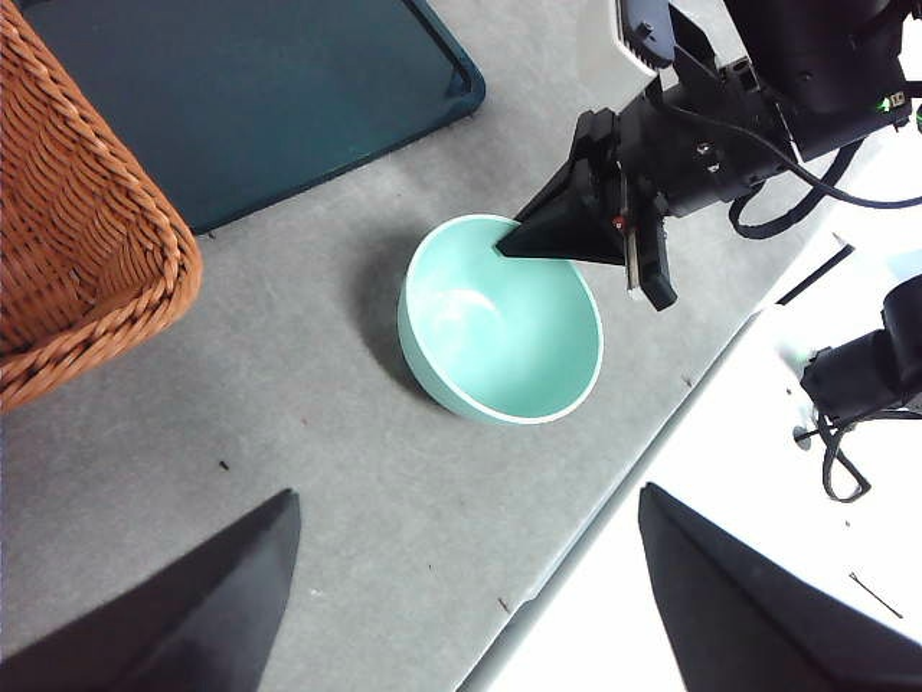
**Compute the lateral displacement of the teal bowl at 500,332 from the center of the fingertips.**
right by 0.7 inches

**How much should the hand move in the plane at right angles to the fingers to point right at the brown wicker basket at 101,270?**
left by 6.5 inches, up by 0.0 inches

**How far past the fingertips, in the pointing direction, is the brown wicker basket at 101,270?**
approximately 7.0 inches

**The teal bowl at 500,332 is how far from the camera?**
approximately 16.0 inches

